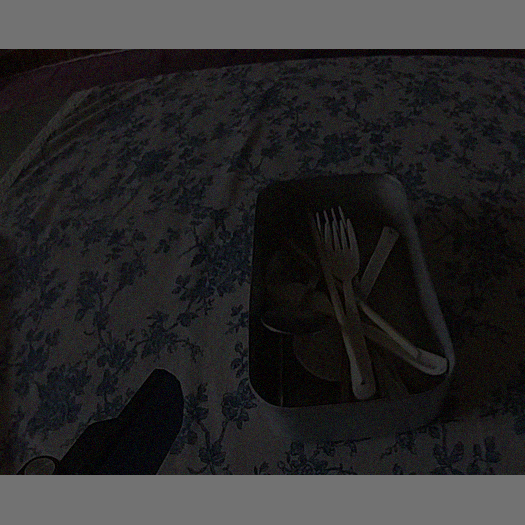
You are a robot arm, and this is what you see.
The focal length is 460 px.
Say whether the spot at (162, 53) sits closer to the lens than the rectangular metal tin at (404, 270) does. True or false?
false

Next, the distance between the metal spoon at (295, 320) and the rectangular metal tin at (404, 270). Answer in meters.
0.132

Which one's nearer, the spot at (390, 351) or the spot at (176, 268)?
spot at (390, 351)

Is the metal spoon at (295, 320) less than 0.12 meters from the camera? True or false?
false

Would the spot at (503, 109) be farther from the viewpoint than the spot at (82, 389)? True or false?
true

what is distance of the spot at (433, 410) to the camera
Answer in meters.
0.258

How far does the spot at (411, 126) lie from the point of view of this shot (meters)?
0.527

